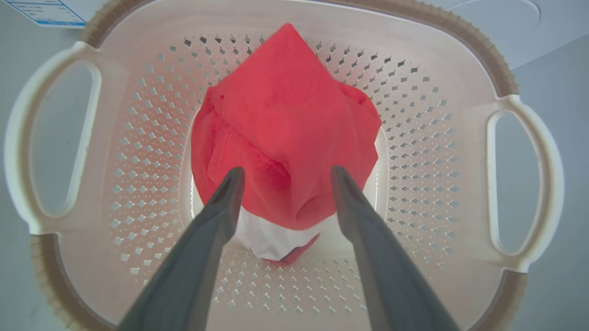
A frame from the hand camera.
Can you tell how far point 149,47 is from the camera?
170 millimetres.
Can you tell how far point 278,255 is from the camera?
239 millimetres.
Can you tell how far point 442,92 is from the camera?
193 millimetres.
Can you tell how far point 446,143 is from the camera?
202 millimetres.
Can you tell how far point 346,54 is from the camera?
197 millimetres.
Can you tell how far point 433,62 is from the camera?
181 millimetres.
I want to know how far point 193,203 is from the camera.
269 millimetres.
